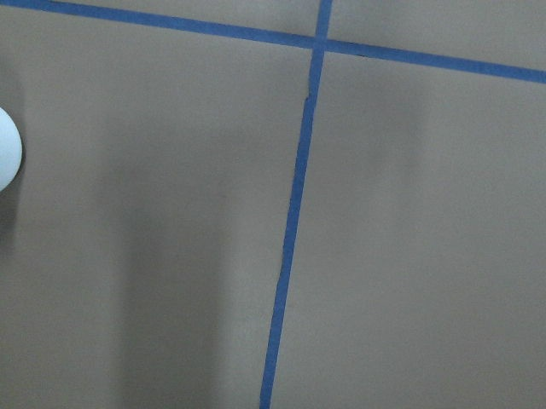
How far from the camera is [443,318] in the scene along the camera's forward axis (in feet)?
1.147

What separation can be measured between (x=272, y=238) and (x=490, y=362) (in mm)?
223

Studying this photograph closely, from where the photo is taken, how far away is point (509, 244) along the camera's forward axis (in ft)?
1.138

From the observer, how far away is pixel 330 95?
1.138ft

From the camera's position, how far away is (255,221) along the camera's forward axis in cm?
35.1

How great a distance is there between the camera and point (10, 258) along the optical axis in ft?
1.170

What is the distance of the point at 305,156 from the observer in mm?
348

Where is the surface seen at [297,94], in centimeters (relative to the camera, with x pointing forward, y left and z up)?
(34.8, -2.0, 9.6)

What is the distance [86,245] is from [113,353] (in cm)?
10.0

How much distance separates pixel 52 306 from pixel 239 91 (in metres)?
0.257

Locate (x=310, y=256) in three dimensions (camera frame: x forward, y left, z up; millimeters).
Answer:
(351, -32, -47)

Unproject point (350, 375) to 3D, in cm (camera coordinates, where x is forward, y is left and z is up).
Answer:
(35.2, -6.8, -15.4)

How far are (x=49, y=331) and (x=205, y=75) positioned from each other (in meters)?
0.271

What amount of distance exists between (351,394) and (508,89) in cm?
30.3

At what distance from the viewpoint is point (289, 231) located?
1.149ft

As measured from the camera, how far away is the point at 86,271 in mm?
355

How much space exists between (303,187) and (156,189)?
0.131 m

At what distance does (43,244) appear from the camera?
356 millimetres
